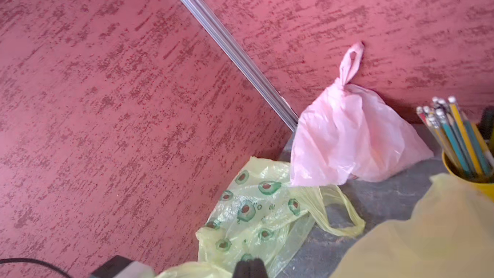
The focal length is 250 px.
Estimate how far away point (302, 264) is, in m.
0.525
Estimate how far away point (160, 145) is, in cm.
64.6
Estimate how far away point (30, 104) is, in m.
0.505
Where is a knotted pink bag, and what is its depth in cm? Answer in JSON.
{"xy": [353, 137], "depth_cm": 45.5}
